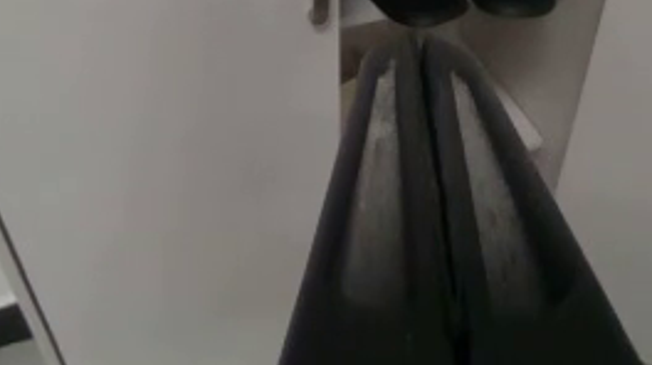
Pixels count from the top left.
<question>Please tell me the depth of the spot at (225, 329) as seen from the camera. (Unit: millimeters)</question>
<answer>About 672mm.</answer>
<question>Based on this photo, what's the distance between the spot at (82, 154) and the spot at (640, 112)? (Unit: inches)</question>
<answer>About 16.1in.</answer>
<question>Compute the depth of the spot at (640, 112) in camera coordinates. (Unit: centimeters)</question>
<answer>About 61.4cm.</answer>
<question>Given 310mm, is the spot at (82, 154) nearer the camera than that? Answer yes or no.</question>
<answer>No.</answer>
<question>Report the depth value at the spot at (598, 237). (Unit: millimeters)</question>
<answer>About 725mm.</answer>
